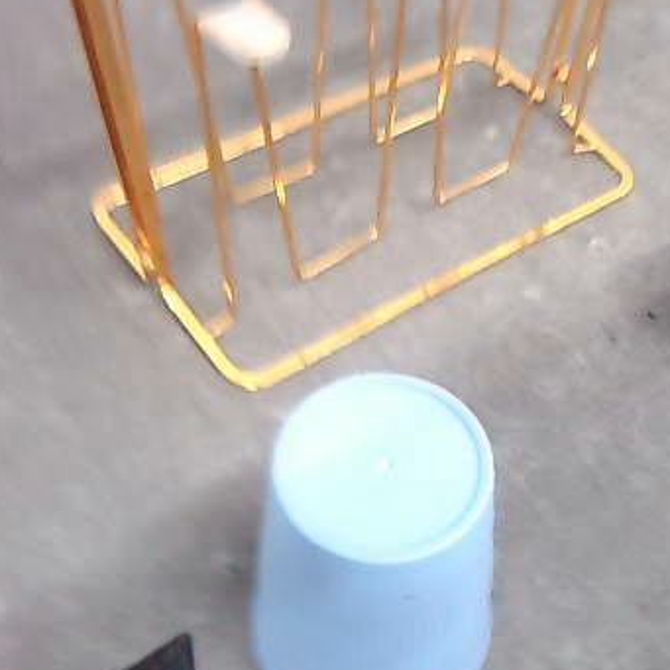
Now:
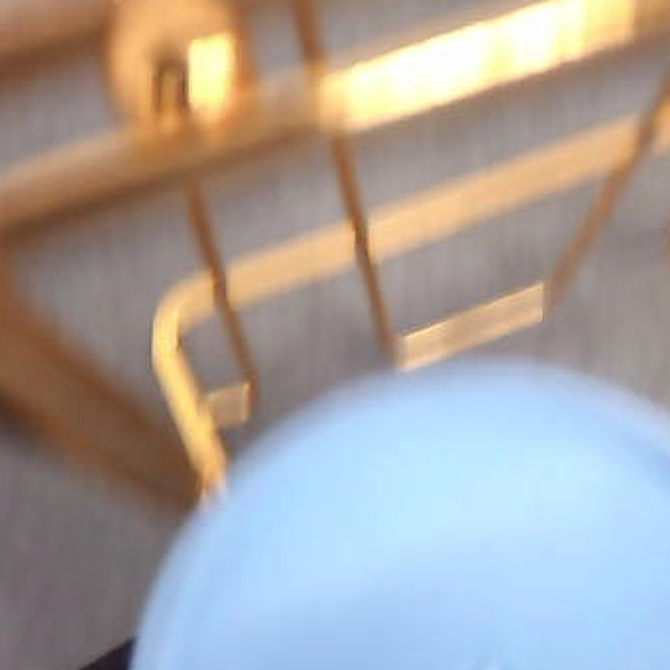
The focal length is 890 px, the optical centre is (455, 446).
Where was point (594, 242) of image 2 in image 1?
[332, 149]
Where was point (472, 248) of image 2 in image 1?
[264, 158]
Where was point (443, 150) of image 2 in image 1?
[239, 118]
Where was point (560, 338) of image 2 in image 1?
[321, 191]
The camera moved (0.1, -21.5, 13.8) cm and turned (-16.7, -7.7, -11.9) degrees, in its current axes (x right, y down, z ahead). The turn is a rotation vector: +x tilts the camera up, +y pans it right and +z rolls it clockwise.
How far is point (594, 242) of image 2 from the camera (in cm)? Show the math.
Match in image 1: (332, 149)
Lens distortion: small
Without the rotation = (332, 149) rotated by (16.7, 7.7, 11.9) degrees = (546, -187)
Disparity in y = -187 − 242 = -429 px
Pixels from centre = -187 − 446 = -633 px
Depth = (focal length × move down − pixels from centre × move ahead) / disparity = (890 × (-21.5) − (-633) × 13.8) / (-429) = (-19135 − (-8735.4)) / (-429) = -10399.6 / (-429) = 24.2 cm
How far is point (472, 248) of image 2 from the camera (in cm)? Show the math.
Match in image 1: (264, 158)
Lens distortion: small
Without the rotation = (264, 158) rotated by (16.7, 7.7, 11.9) degrees = (467, -187)
Disparity in y = -187 − 248 = -435 px
Pixels from centre = -187 − 446 = -633 px
Depth = (focal length × move down − pixels from centre × move ahead) / disparity = (890 × (-21.5) − (-633) × 13.8) / (-435) = (-19135 − (-8735.4)) / (-435) = -10399.6 / (-435) = 23.9 cm
